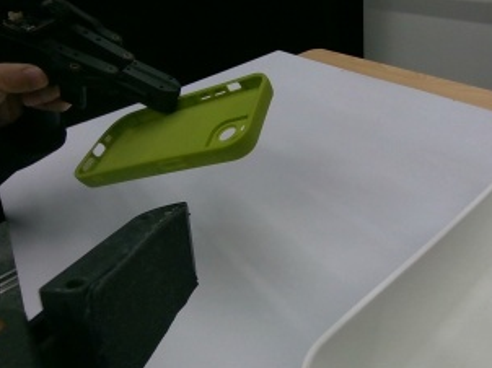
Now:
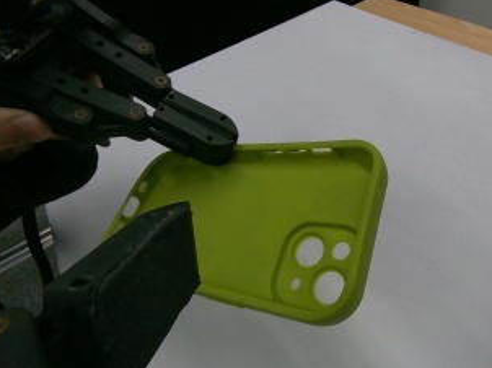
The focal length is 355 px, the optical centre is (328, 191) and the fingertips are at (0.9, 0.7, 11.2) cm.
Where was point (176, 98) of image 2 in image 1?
[138, 64]
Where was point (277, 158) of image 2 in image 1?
[207, 100]
